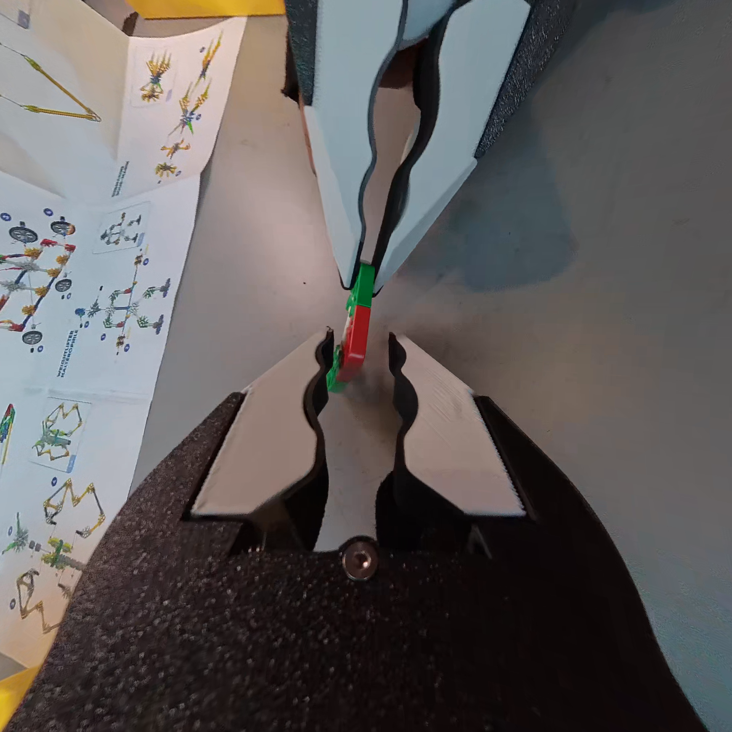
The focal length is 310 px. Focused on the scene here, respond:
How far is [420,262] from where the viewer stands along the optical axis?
0.553ft

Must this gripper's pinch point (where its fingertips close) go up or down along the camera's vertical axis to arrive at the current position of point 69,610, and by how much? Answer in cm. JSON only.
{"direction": "down", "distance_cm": 5.4}

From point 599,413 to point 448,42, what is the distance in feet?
0.463

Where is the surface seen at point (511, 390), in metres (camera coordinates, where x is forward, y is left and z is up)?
(0.138, -0.065, -0.011)

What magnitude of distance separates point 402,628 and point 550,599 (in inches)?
0.94

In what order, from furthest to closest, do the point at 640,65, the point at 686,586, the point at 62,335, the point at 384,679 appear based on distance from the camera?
the point at 62,335, the point at 640,65, the point at 686,586, the point at 384,679

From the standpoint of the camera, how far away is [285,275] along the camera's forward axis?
20.4cm

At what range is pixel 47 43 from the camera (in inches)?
10.96

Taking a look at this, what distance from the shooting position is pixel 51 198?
299 mm

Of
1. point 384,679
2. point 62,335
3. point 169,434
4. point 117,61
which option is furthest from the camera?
point 117,61

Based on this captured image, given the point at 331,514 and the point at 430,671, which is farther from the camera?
the point at 331,514

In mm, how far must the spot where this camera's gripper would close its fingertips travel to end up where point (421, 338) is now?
29

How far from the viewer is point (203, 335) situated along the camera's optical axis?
22.1 centimetres

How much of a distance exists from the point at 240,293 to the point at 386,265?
0.422 ft

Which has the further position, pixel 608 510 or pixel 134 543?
pixel 608 510

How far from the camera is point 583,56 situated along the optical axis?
15.8 centimetres

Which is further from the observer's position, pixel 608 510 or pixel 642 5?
pixel 642 5

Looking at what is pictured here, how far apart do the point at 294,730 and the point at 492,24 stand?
0.552 ft

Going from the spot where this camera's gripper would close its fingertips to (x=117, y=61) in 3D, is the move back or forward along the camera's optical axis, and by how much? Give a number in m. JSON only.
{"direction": "forward", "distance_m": 0.169}

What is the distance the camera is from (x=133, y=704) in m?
0.038

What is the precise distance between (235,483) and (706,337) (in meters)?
0.169

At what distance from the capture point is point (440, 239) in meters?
0.167

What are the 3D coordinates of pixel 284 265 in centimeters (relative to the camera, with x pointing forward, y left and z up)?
(20.5, 5.4, 6.7)

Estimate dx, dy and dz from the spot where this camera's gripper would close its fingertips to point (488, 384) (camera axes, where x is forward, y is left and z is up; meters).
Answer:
(-0.011, -0.057, -0.023)

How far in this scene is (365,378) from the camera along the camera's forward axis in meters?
0.166

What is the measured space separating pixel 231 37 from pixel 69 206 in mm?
230

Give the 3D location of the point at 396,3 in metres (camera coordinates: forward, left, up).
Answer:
(0.091, -0.009, 0.108)
